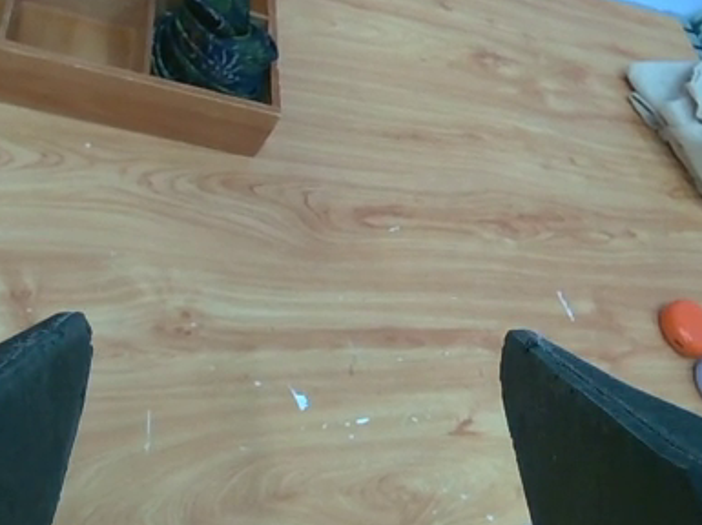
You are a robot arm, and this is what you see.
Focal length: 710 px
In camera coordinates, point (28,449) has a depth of eleven centimetres.
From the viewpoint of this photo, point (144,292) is forty-one centimetres away.
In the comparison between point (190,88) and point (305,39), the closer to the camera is point (190,88).
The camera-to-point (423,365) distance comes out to forty-eight centimetres.
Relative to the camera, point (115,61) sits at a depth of forty-seven centimetres.
